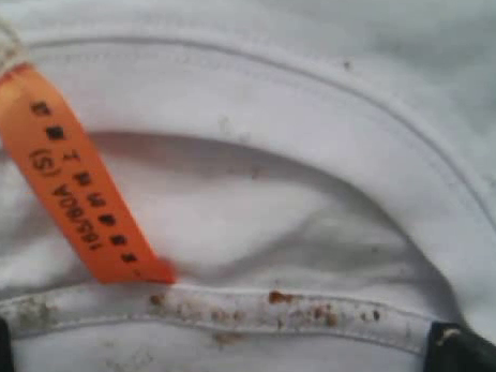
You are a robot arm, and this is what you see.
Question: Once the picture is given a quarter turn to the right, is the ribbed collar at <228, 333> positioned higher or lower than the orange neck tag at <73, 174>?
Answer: lower

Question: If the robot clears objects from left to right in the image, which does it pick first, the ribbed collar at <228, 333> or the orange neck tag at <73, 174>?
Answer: the orange neck tag

